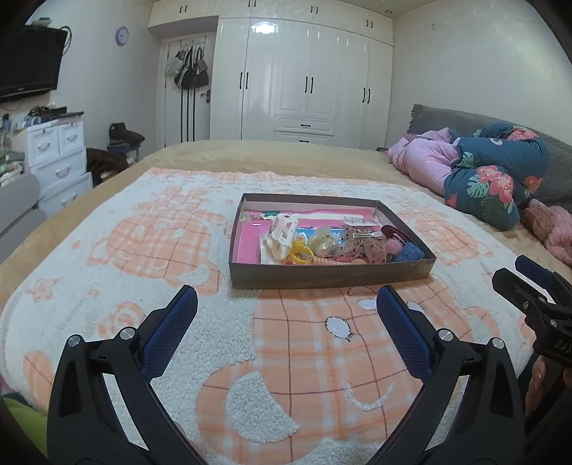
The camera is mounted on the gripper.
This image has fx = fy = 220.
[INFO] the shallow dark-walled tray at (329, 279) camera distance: 26.4 cm
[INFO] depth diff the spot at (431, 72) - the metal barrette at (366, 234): 124.9 cm
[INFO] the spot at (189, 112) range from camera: 271.7 cm
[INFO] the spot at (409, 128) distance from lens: 190.7 cm
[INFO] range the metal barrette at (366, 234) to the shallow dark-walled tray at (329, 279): 11.2 cm
